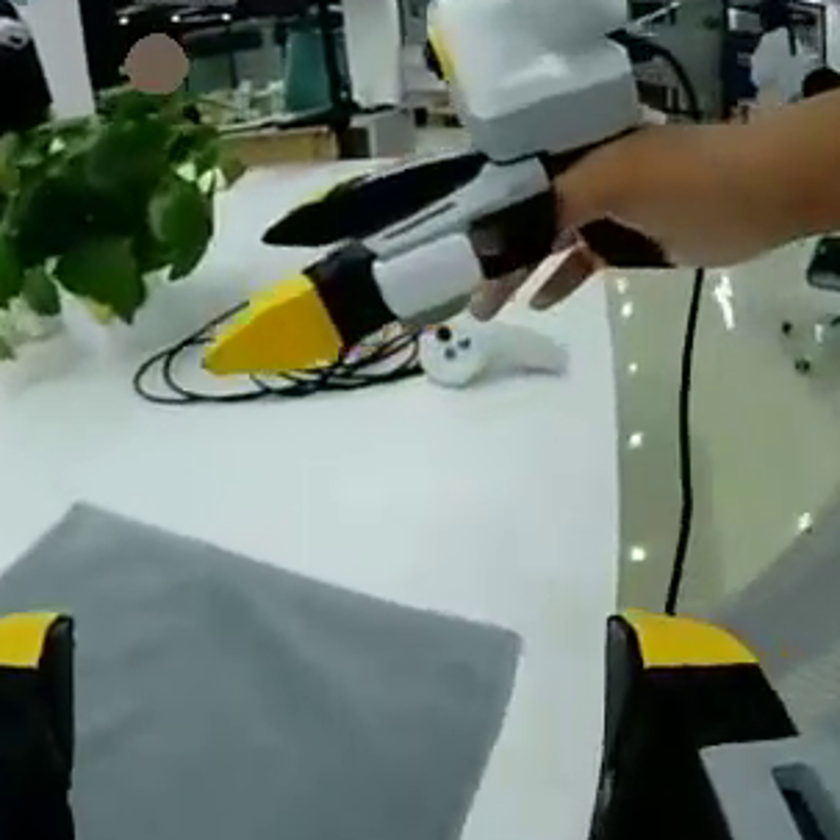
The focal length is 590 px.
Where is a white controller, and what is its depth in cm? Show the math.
Pixel: (467, 353)
Edges: (419, 358), (554, 339)
Size in the image = sqrt((554 - 419)**2 + (358 - 339)**2) = 136 px
Physical size ~ 12.5 cm
Depth = focal length * physical size / size in the image = 590 * 12.5 / 136 = 54.2 cm
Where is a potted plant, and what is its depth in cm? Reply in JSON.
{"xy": [101, 209], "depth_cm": 54.8}
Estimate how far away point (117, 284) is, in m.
0.570
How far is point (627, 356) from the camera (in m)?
2.214
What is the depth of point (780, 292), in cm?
252.6
